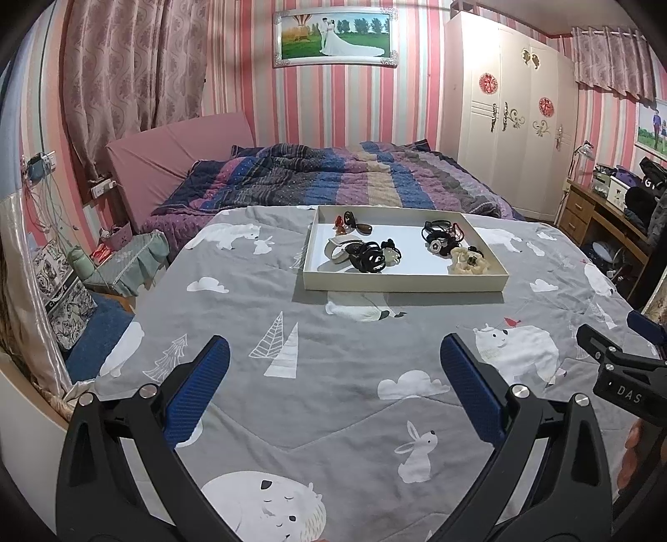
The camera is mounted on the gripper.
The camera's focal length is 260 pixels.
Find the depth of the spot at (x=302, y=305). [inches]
around 13.7 in
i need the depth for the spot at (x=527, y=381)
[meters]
around 0.227 m
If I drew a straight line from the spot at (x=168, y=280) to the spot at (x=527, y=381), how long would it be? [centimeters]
around 56.6 cm
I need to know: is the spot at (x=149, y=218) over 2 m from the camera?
no
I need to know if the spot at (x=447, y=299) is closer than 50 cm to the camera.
yes
